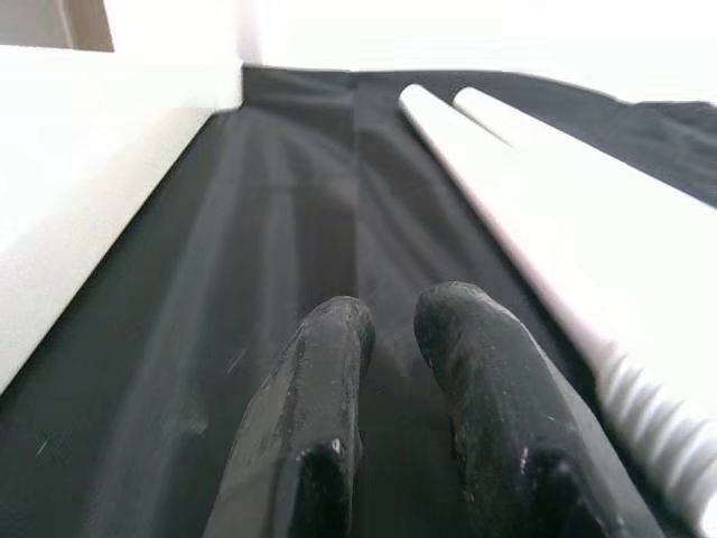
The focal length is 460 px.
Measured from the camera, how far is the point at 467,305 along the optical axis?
0.262 ft

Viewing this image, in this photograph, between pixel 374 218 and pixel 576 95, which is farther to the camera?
pixel 576 95

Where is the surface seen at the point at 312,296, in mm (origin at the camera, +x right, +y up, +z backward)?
(-18, -12, -167)

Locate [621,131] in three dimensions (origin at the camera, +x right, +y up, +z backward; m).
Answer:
(0.229, 0.116, -0.397)

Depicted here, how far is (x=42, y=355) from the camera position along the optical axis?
0.137 metres

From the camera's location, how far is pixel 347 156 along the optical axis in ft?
1.002

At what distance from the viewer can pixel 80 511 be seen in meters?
0.098

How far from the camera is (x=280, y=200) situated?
0.241 meters

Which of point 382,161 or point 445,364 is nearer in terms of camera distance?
point 445,364

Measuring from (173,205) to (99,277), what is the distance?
69mm

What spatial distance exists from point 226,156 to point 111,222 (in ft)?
0.398

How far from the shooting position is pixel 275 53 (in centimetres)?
48.8

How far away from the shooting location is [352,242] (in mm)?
203

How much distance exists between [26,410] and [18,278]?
37mm

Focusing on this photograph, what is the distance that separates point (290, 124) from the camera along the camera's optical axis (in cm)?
36.0

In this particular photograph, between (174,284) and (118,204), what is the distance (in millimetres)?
56

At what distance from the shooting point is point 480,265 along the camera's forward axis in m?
0.189

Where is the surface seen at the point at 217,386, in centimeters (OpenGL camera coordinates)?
(-4.1, -3.5, -12.9)

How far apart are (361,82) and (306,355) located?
1.489ft

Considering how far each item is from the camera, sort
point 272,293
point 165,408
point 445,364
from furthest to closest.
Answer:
point 272,293, point 165,408, point 445,364

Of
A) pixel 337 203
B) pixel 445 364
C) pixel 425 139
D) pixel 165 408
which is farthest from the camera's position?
pixel 425 139

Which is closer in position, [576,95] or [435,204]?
[435,204]
